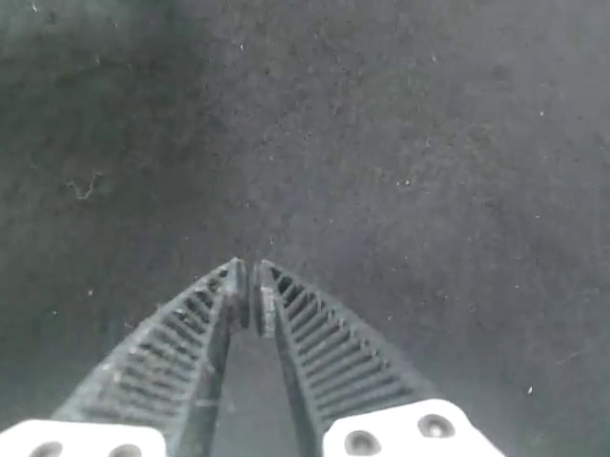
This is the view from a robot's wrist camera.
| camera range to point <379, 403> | 8.7 centimeters |
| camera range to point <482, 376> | 19.3 centimeters |
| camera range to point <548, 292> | 20.3 centimeters |
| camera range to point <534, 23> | 22.2 centimeters |
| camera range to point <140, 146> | 19.4 centimeters |
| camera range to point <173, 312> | 10.7 centimeters |
